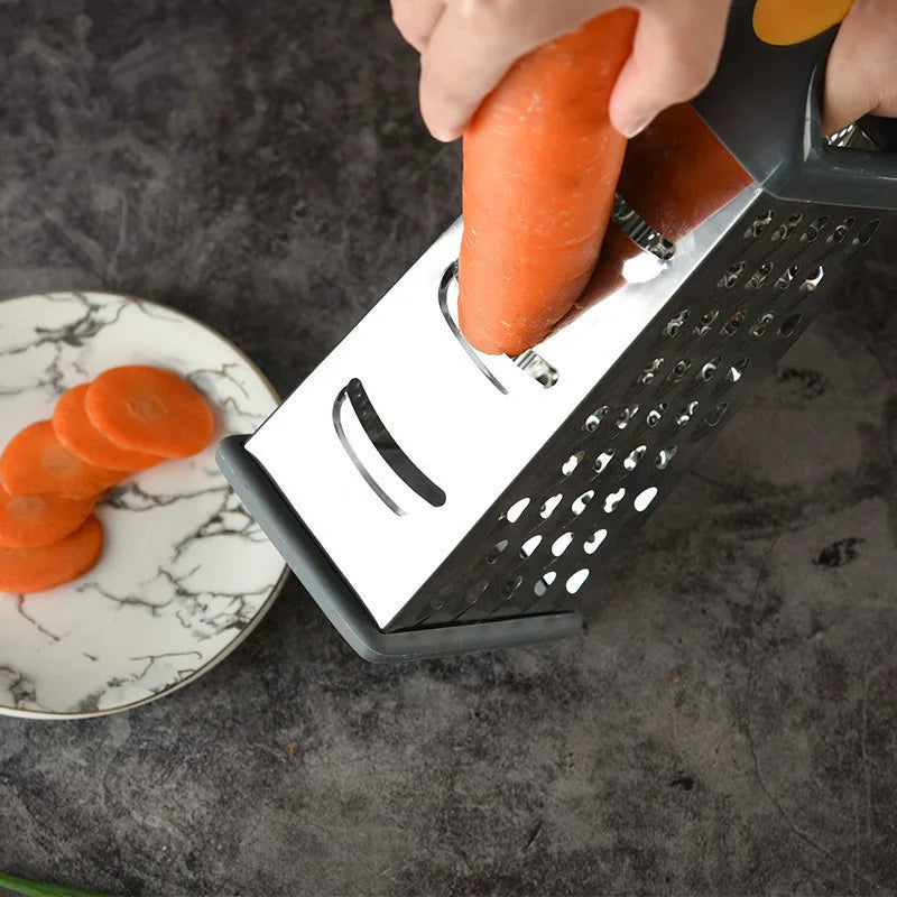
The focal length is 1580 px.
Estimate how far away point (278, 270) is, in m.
0.68
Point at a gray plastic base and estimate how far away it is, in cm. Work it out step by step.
Position in the image: (342, 591)
Opposite edges: (218, 463), (571, 635)
Apparent size = √((571 − 218)² + (635 − 463)²) = 393 px
True size ≈ 13.1 cm
Distance from the camera = focal length × true size ÷ apparent size = 1580 × 13.1 ÷ 393 = 52.7 cm
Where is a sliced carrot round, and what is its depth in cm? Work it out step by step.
Position in the image: (149, 412)
Opposite edges: (88, 390), (213, 432)
Apparent size = √((213 − 88)² + (432 − 390)²) = 132 px
True size ≈ 5.1 cm
Distance from the camera = focal length × true size ÷ apparent size = 1580 × 5.1 ÷ 132 = 61.0 cm
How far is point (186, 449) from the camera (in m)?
0.62
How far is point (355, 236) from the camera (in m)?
0.68
